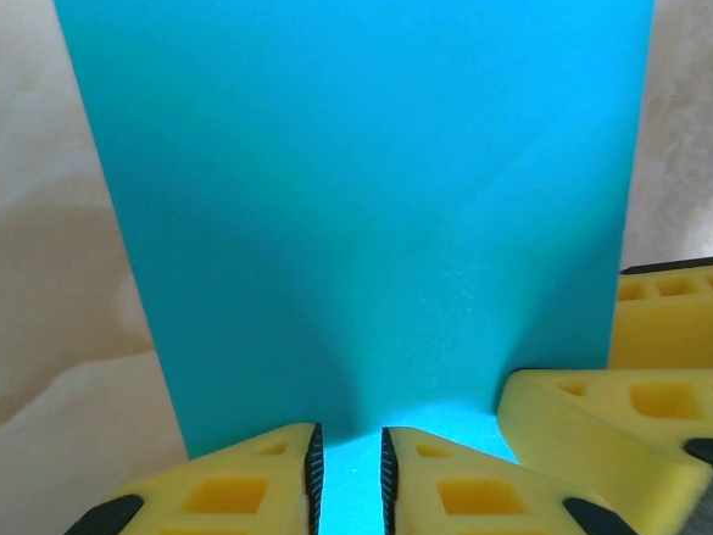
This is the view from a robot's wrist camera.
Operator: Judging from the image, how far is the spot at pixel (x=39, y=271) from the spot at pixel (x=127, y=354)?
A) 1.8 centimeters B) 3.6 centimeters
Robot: A
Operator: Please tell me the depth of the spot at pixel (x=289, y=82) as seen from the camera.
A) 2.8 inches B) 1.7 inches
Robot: A
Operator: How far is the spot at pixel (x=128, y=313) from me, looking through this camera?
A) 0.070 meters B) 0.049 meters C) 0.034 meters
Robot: A
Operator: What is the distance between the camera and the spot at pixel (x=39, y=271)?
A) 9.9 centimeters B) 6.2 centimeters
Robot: B
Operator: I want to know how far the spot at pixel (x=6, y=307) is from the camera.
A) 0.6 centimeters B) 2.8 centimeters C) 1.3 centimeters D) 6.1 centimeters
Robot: D
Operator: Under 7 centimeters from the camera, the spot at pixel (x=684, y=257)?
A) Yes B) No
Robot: B
